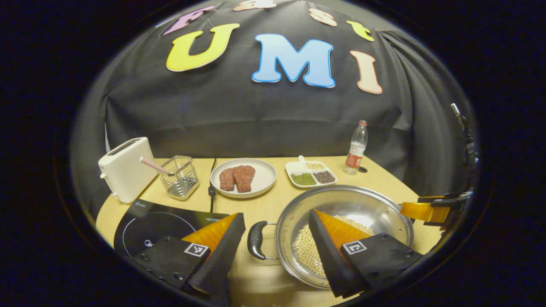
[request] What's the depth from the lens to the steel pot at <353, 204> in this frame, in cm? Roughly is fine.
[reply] Around 25 cm.
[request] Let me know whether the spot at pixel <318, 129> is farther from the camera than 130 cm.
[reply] Nope.
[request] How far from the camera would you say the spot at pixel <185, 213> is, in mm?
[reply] Around 199 mm.
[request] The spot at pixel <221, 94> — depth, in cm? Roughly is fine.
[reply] Around 46 cm.
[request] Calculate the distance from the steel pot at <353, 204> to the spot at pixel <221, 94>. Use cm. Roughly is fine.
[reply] Around 60 cm.
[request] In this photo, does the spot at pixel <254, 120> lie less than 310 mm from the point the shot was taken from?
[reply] Nope.
